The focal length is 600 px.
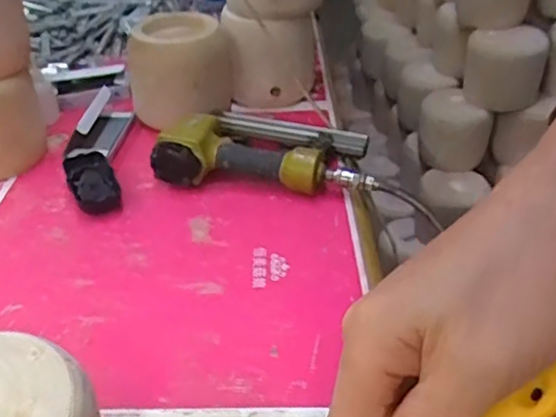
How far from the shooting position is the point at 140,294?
1.866 feet

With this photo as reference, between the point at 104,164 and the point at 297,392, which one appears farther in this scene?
the point at 104,164

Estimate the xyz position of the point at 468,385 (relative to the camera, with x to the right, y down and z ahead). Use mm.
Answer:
(59, 55, 192)

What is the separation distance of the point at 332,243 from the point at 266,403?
203 millimetres

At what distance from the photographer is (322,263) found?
0.61 meters

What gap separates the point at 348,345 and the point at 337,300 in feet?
1.16

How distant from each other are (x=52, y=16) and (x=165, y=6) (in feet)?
0.70

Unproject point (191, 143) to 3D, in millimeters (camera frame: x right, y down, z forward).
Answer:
(-100, -74, 684)

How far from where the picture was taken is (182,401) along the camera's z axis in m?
0.47

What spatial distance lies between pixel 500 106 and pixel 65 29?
1.04 metres

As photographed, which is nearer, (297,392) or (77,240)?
(297,392)

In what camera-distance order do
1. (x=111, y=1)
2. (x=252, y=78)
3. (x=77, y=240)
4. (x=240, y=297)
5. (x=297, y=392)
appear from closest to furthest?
(x=297, y=392) → (x=240, y=297) → (x=77, y=240) → (x=252, y=78) → (x=111, y=1)

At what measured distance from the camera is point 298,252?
24.38 inches

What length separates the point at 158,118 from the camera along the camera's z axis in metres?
0.82

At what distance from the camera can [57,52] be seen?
1.02 m

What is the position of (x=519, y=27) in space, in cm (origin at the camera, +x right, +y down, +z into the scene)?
(41.5, -31.2, 105.7)

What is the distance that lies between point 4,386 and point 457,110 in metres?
0.96

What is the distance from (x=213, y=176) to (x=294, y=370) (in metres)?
0.28

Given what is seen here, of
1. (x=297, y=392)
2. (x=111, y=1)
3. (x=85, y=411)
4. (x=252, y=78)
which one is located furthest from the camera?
(x=111, y=1)

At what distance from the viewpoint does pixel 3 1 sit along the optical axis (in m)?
0.62

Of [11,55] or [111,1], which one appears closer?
[11,55]

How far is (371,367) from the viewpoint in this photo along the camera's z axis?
0.668ft

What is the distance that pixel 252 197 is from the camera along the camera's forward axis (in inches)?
27.55
